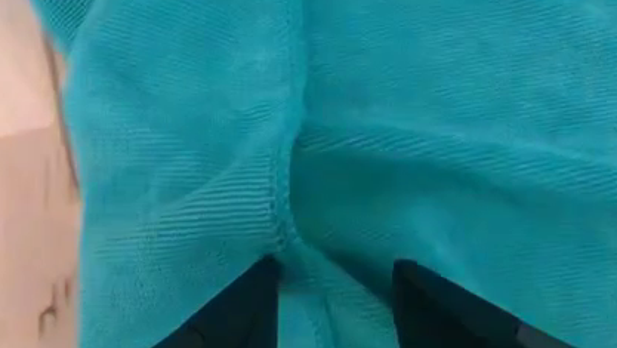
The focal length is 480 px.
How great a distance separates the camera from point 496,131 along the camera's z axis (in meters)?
0.130

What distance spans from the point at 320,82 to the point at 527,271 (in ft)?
0.244

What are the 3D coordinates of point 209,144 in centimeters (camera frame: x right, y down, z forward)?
(-2.5, -0.7, 11.9)

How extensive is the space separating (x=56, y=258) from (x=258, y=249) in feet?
0.201

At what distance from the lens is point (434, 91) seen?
0.436 ft

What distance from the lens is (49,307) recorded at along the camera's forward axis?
0.128m

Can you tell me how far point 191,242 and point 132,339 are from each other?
0.095ft

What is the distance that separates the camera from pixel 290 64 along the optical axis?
0.123 meters

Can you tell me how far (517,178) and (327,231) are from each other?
5.1 centimetres

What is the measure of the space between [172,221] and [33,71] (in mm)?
69

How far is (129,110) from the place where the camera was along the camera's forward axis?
12.3 centimetres

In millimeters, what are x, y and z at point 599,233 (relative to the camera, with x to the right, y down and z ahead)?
(77, 16, 127)

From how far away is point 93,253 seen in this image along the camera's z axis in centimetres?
11.9

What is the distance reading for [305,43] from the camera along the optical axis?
0.433ft

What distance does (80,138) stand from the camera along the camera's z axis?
12.4cm

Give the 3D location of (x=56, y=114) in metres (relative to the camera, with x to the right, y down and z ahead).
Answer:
(-0.073, -0.017, 0.138)

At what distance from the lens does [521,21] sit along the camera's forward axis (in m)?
0.137
